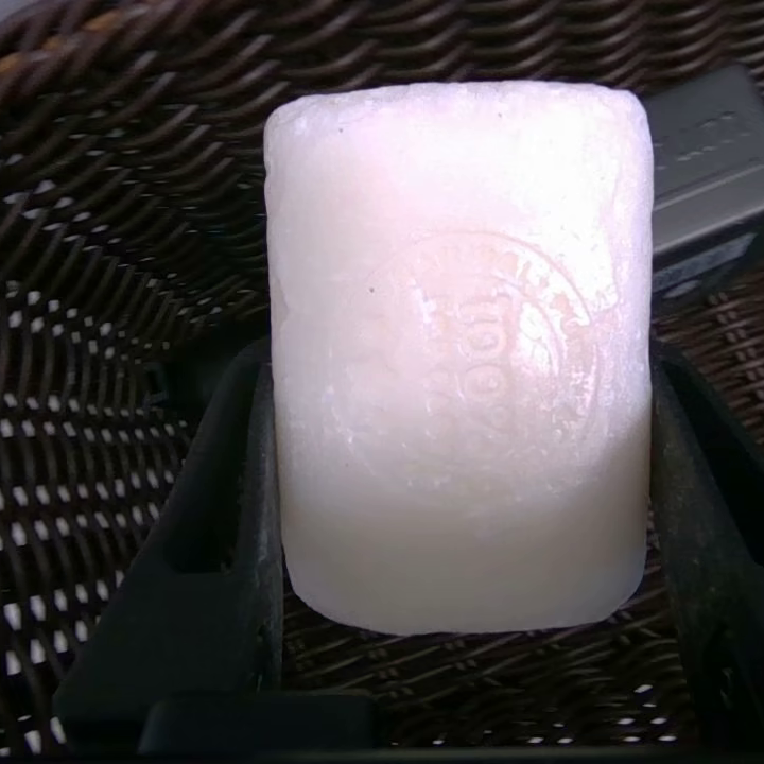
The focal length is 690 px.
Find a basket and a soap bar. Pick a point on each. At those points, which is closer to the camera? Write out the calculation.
Basket: pixel (17, 226), depth ≈ 15.1 cm
Soap bar: pixel (461, 192), depth ≈ 9.3 cm
Depths: 9.3 < 15.1
Closer to the camera: soap bar
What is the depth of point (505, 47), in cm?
15.4
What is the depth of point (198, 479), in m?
0.09
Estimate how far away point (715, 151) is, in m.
0.13
